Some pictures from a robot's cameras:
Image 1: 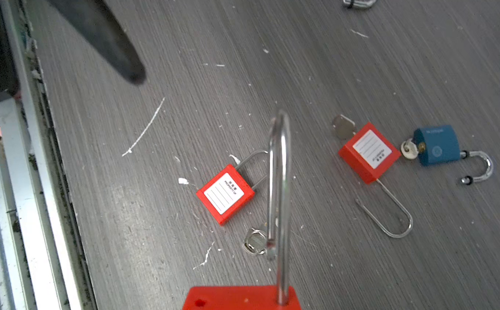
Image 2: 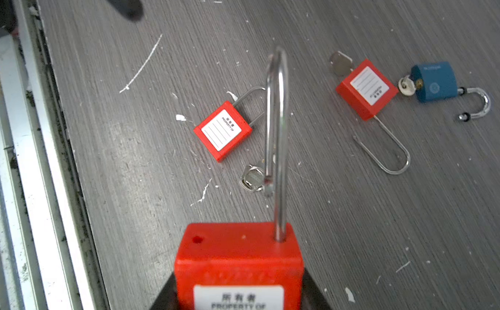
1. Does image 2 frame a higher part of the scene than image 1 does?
no
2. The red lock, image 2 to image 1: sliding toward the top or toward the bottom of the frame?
toward the bottom
